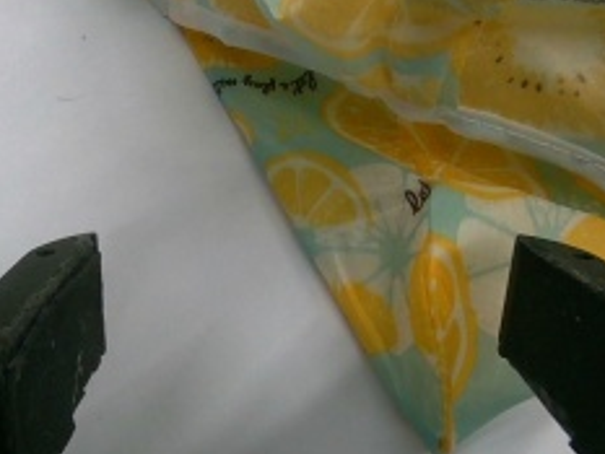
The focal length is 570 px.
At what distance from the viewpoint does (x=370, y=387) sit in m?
0.129

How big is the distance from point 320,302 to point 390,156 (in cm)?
3.9

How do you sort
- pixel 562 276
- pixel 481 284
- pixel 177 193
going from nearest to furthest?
pixel 562 276 → pixel 481 284 → pixel 177 193

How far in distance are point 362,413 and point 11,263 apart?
0.292ft

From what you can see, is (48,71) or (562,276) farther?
(48,71)

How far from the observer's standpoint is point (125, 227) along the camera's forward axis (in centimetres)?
13.7

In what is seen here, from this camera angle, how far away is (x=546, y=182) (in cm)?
13.9

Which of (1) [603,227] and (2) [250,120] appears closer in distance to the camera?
(1) [603,227]

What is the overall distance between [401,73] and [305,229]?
0.043 metres

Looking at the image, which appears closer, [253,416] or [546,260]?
[546,260]

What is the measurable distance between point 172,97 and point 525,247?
4.08 inches

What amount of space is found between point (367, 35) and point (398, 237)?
0.044 meters

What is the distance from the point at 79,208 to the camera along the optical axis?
0.137 m

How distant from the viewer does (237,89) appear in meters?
0.153

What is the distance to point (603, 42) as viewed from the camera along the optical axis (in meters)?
0.105

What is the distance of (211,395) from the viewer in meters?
0.123

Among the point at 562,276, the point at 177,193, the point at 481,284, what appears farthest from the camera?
the point at 177,193

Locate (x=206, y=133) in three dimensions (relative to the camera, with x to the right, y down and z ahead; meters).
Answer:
(-0.026, -0.025, 0.152)

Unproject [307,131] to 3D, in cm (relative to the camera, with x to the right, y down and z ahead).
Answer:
(0.1, -2.4, 14.4)

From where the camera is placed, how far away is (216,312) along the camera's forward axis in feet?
0.431

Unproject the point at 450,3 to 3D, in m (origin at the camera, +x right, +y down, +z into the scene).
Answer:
(0.024, -0.037, 0.096)

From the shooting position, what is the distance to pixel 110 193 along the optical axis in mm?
140

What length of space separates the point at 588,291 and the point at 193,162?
0.099 meters
